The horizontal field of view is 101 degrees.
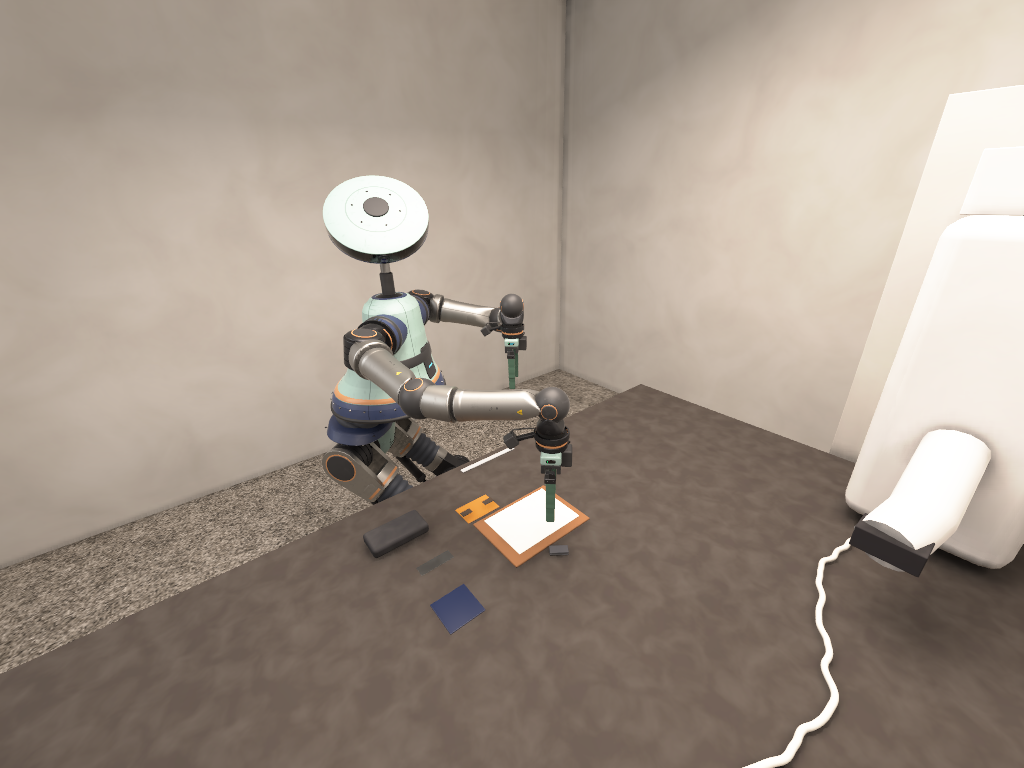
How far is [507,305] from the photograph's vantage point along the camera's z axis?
118.3 centimetres

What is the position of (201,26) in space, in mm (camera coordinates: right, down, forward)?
(-1222, -1407, 1673)

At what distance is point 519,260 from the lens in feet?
9.854

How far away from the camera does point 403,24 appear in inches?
82.83

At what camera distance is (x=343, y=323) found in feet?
7.796

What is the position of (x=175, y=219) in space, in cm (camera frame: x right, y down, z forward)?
(-142.7, -69.7, 180.3)

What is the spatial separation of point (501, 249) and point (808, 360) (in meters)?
1.899

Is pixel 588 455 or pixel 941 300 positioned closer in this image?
pixel 941 300

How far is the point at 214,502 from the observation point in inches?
84.93

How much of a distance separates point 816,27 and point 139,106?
2.719 metres

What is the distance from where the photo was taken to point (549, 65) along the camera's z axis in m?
2.674

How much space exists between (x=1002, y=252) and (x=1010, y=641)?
2.083 feet

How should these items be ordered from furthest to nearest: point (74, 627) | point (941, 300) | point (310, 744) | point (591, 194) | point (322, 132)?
1. point (591, 194)
2. point (322, 132)
3. point (74, 627)
4. point (941, 300)
5. point (310, 744)

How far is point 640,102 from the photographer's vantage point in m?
2.419

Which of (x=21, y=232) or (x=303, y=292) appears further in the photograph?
(x=303, y=292)

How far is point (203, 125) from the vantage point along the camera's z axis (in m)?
1.766

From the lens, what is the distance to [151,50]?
1.611 metres

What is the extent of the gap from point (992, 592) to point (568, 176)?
2895mm

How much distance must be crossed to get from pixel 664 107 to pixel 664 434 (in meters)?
1.980

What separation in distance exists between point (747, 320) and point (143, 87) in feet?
9.425

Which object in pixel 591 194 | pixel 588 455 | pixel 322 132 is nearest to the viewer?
pixel 588 455

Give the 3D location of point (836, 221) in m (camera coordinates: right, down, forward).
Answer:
(1.431, -0.717, 1.875)

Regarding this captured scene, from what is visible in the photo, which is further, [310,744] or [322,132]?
[322,132]
